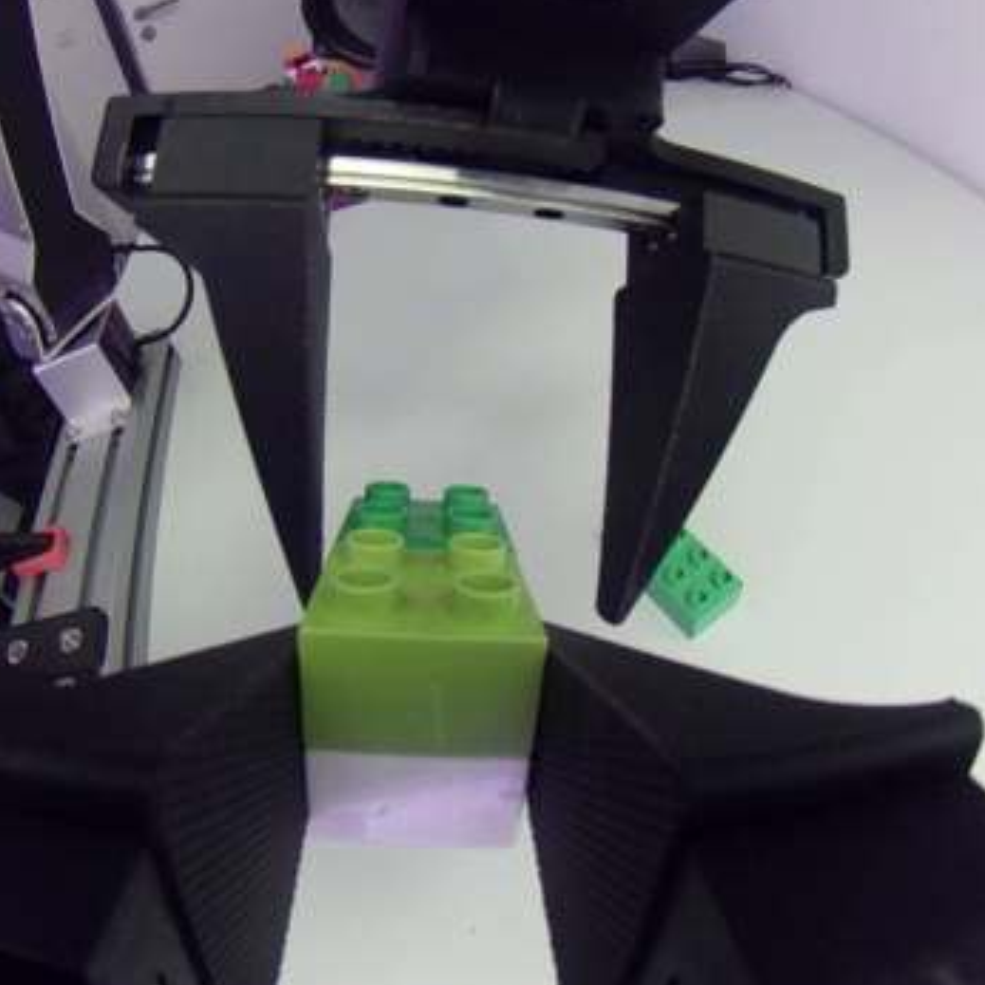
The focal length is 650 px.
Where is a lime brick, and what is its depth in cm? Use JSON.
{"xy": [425, 639], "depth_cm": 8.2}
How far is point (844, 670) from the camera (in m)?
0.24
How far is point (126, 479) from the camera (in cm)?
38.2
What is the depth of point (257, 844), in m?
0.07
